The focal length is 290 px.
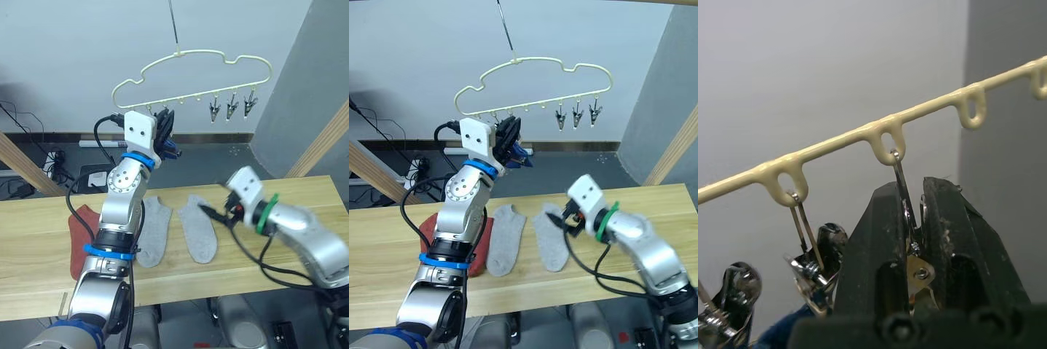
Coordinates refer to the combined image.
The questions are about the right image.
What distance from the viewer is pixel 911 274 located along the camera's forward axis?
0.283ft

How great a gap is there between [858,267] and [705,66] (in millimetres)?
710

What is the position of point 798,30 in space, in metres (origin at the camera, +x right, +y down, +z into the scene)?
(-0.167, -0.328, 0.664)

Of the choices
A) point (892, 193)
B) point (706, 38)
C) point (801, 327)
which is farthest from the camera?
point (706, 38)

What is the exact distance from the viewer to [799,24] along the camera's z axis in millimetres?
660

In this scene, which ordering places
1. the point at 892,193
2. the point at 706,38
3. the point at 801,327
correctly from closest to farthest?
the point at 801,327 → the point at 892,193 → the point at 706,38

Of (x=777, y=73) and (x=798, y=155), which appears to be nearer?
(x=798, y=155)

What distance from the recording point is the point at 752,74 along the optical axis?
66.4 cm

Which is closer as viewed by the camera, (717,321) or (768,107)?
(717,321)

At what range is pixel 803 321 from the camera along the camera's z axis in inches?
2.10

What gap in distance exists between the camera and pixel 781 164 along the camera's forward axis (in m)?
0.102

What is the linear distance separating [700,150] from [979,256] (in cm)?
73.7

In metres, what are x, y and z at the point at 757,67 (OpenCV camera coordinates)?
(-0.258, -0.242, 0.662)

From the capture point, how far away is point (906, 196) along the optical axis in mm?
99

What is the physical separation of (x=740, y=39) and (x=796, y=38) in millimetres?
118

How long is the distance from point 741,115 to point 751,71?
10.1cm

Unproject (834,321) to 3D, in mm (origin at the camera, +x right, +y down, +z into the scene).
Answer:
(-7, 27, 54)

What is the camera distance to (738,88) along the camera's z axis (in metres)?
0.664

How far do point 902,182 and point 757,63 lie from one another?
666 millimetres

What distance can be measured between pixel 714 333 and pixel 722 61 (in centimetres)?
65.8

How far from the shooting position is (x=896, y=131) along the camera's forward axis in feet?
0.356

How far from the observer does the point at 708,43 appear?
61.8 centimetres

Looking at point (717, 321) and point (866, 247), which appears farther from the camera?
point (717, 321)
